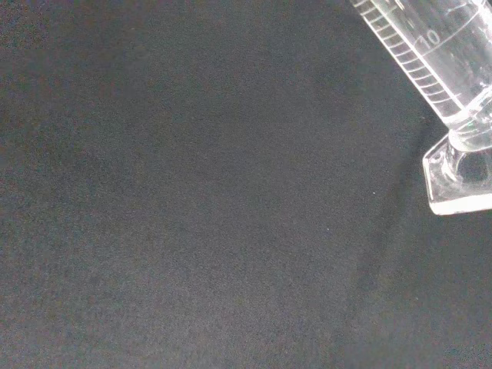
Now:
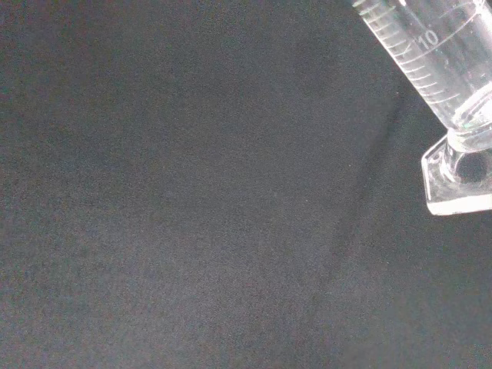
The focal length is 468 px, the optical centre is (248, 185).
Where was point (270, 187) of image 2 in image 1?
[289, 215]
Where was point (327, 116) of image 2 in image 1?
[349, 141]
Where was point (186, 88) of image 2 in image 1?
[203, 111]
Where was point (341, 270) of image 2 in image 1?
[366, 306]
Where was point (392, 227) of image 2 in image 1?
[421, 259]
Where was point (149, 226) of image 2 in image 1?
[162, 253]
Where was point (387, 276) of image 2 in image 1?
[416, 313]
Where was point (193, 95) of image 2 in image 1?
[210, 119]
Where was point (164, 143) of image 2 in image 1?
[180, 167]
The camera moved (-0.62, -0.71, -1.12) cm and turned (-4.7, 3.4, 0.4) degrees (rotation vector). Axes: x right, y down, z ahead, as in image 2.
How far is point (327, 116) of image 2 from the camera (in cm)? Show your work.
Same point in image 1: (349, 141)
Lens distortion: small
With the camera's turn undone = (349, 141) rotated by (4.7, -3.4, -0.4) degrees = (321, 102)
Parallax in y = 102 - 116 = -14 px
Pixels from centre = 102 - 185 = -83 px
Depth = (focal length × move down - pixels from centre × move ahead) / parallax = (468 × (-0.71) - (-83) × (-1.12)) / (-14) = (-332.28 - 92.96) / (-14) = -425.24 / (-14) = 30.4 cm
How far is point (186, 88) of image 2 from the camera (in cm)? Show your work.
Same point in image 1: (203, 111)
Lens distortion: small
With the camera's turn undone = (203, 111) rotated by (4.7, -3.4, -0.4) degrees = (173, 71)
Parallax in y = 71 - 88 = -17 px
Pixels from centre = 71 - 185 = -114 px
Depth = (focal length × move down - pixels from centre × move ahead) / parallax = (468 × (-0.71) - (-114) × (-1.12)) / (-17) = (-332.28 - 127.68) / (-17) = -459.96 / (-17) = 27.1 cm
